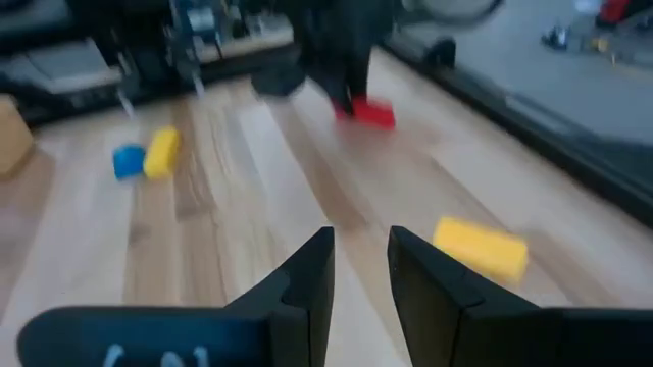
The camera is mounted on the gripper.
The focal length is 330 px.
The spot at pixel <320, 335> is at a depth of 7.6cm.
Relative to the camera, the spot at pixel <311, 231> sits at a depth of 29.2cm.
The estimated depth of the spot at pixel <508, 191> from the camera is 30.8cm.
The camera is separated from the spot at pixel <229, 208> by 32.3cm.
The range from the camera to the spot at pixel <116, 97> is 49.9cm.
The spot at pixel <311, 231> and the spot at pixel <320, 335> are 21.7cm apart.
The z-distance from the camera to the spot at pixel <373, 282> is 25.0cm.
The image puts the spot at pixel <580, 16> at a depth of 301.9cm.
